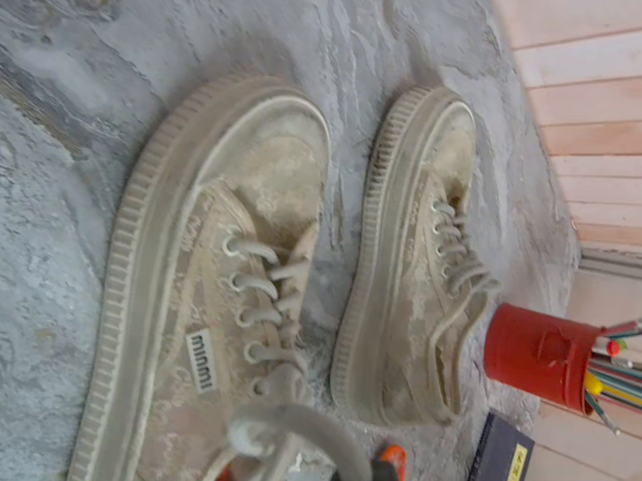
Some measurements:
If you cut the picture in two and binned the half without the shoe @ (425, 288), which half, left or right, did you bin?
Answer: left
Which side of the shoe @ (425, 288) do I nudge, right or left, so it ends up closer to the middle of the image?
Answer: right
